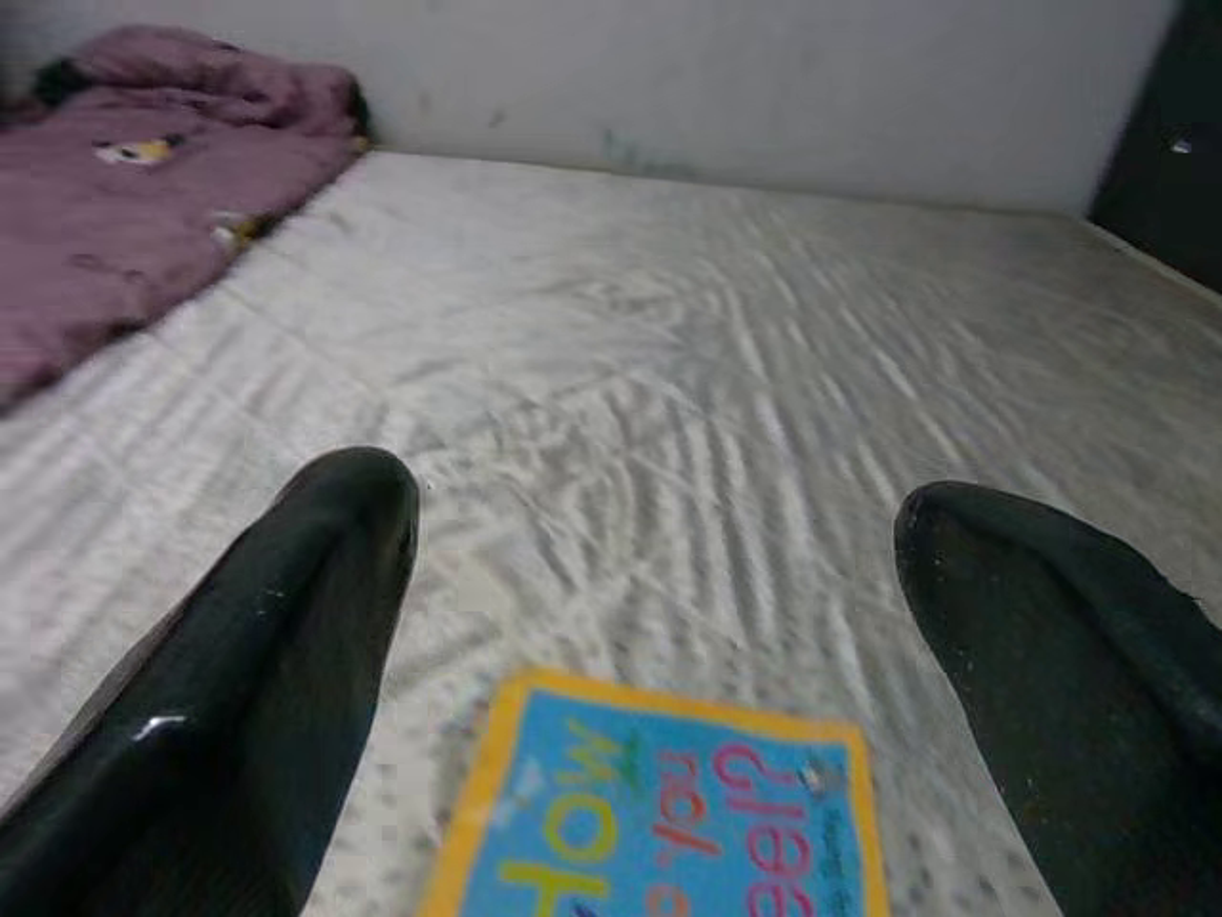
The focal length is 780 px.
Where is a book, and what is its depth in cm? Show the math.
Pixel: (667, 833)
Opposite edges: (461, 793), (871, 793)
Span in pixels = 871 - 461 = 410 px
Actual span ≈ 18.8 cm
Depth = focal length × actual span / span in pixels = 780 × 18.8 / 410 = 35.8 cm
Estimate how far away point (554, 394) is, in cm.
66.1
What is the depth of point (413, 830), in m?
0.335
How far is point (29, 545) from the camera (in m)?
0.457
